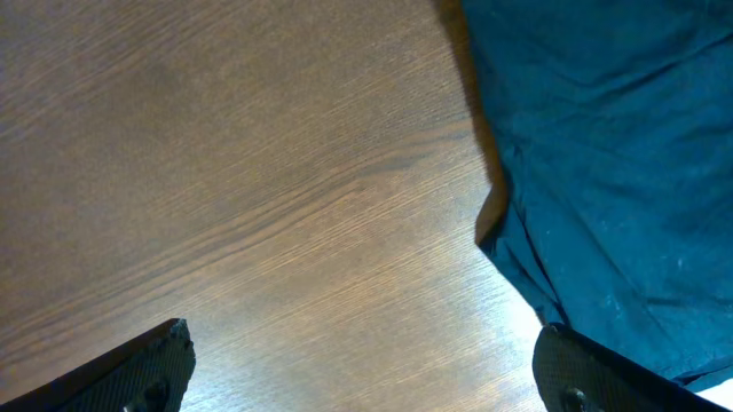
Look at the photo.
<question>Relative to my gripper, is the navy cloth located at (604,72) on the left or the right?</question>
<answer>right</answer>
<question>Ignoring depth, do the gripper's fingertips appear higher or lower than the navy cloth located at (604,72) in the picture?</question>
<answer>lower</answer>
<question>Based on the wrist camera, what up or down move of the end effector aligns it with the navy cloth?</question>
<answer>4.8cm up</answer>
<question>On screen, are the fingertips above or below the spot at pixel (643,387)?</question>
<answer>above</answer>
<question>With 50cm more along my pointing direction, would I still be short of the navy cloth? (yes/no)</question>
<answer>no</answer>
